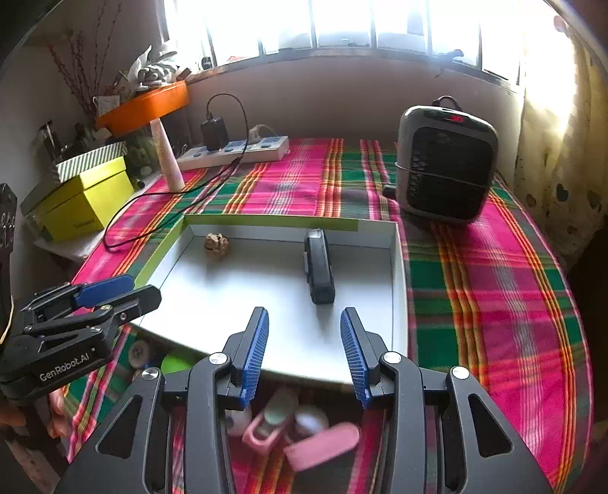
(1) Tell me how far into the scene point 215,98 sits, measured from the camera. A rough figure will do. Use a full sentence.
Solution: Looking through the camera, point 215,98 is about 0.51 metres away.
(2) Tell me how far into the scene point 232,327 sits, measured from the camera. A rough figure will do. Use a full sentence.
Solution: Looking through the camera, point 232,327 is about 0.19 metres away.
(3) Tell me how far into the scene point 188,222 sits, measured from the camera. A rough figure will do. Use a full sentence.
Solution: Looking through the camera, point 188,222 is about 0.26 metres away.
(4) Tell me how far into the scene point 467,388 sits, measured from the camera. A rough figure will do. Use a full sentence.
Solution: Looking through the camera, point 467,388 is about 0.06 metres away.
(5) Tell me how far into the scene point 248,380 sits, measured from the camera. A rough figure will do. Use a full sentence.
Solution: Looking through the camera, point 248,380 is about 0.07 metres away.
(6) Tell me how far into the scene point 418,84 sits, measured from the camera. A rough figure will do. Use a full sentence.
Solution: Looking through the camera, point 418,84 is about 0.38 metres away.
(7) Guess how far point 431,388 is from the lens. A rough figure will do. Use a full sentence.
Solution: Point 431,388 has a depth from the camera of 0.06 metres.
